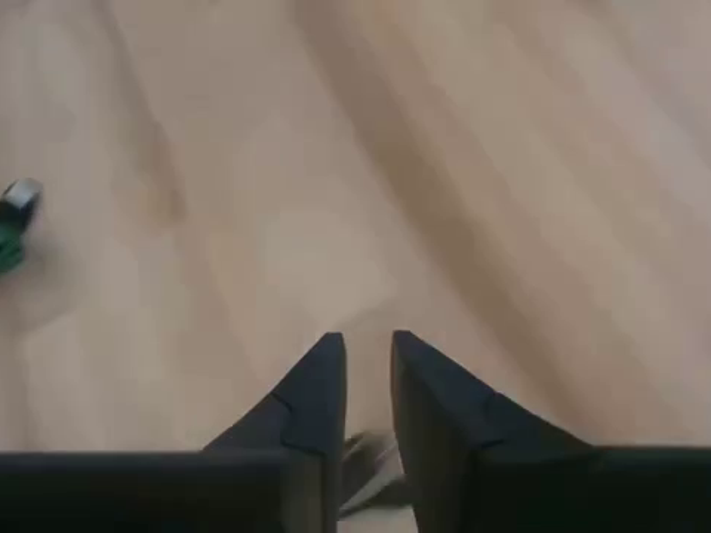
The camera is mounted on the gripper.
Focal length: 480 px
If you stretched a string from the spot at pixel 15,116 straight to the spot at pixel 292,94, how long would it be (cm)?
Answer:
Close to 21.3cm.
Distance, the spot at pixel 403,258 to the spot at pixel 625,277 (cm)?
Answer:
approx 10.4cm
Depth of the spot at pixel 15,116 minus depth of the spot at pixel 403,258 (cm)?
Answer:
Close to 7.9cm.
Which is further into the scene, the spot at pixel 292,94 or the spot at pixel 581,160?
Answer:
The more distant is the spot at pixel 292,94.
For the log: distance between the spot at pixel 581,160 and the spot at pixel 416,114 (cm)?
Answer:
Straight line: 8.9cm.
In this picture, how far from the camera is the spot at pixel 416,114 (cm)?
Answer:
I'd estimate 27.4cm.
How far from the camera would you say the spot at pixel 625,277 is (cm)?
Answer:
Roughly 23.2cm.
